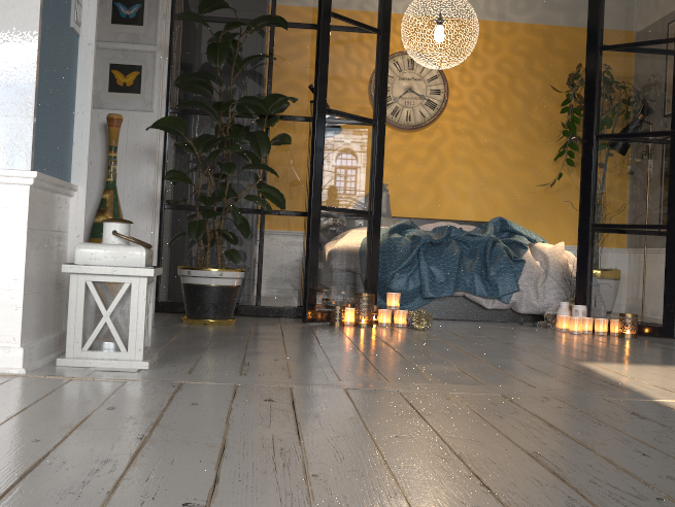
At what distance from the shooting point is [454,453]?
188 centimetres

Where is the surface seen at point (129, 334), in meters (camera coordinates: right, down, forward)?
(-0.66, 0.26, 2.93)

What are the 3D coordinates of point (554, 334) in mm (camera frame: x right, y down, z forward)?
(1267, 470, 5304)

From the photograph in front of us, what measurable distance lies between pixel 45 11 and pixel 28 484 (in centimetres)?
175

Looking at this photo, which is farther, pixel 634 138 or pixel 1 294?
pixel 634 138

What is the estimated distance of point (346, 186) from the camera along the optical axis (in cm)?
533

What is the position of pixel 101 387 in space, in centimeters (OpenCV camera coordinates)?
(-65, 37, 251)

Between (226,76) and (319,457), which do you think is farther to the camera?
(226,76)

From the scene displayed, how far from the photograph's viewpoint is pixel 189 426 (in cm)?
204

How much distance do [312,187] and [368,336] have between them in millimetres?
995

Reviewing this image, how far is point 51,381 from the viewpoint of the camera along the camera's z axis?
8.45 ft

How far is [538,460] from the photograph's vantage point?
1.85 meters

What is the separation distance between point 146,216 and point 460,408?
3.28 meters

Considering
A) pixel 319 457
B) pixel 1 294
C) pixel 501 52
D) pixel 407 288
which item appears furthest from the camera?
pixel 501 52

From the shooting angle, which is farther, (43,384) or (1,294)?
(1,294)

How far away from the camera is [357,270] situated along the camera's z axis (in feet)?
17.8

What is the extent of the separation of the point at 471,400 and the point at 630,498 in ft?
3.44

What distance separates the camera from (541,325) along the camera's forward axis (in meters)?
5.83

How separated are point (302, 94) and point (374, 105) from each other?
1.47 ft

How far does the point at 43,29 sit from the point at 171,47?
277 centimetres

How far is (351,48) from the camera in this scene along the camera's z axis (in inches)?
209

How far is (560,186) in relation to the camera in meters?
8.38

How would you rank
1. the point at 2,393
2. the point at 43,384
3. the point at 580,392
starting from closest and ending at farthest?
the point at 2,393
the point at 43,384
the point at 580,392
